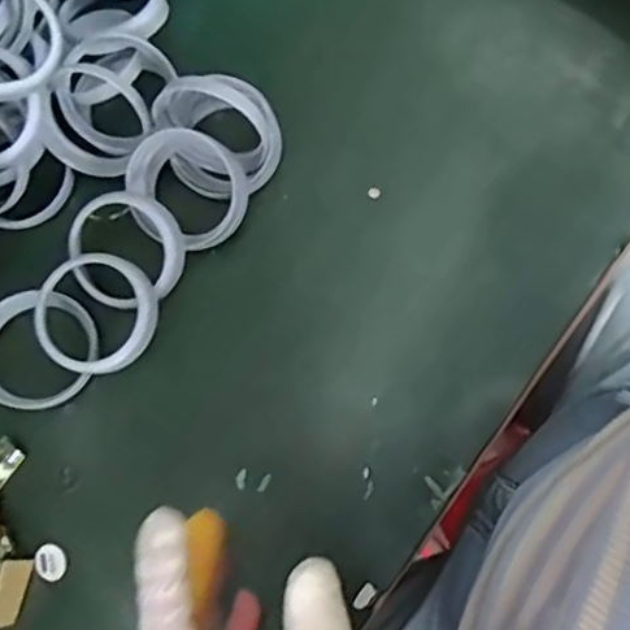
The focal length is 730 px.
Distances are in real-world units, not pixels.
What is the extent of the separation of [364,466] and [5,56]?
0.870 ft

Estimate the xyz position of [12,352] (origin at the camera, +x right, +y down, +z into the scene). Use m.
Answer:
(-0.156, 0.019, 0.403)

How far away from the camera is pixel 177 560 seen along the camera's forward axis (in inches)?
10.99

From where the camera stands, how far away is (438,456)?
1.174ft

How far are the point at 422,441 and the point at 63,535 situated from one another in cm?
18.2

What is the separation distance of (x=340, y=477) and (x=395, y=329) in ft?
0.255

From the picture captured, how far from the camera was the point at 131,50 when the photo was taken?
39.6 cm

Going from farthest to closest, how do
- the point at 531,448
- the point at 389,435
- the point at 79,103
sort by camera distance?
the point at 531,448 → the point at 79,103 → the point at 389,435

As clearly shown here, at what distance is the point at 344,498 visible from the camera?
0.362m

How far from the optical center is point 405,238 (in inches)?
14.98

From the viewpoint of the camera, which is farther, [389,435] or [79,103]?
[79,103]

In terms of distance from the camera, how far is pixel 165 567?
0.276m

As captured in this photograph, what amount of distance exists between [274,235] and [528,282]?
13.5cm

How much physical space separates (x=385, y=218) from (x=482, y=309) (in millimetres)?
71

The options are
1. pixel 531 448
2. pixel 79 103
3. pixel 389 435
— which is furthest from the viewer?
pixel 531 448

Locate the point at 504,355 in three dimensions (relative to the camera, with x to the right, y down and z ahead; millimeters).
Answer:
(95, 20, 357)

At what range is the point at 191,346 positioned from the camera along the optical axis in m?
0.389

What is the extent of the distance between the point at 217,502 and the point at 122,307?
11.0 cm

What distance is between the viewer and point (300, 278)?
0.386m

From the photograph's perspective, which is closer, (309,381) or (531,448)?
(309,381)

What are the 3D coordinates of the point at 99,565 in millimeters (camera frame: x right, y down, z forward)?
(-103, 121, 376)

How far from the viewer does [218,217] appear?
39.7cm
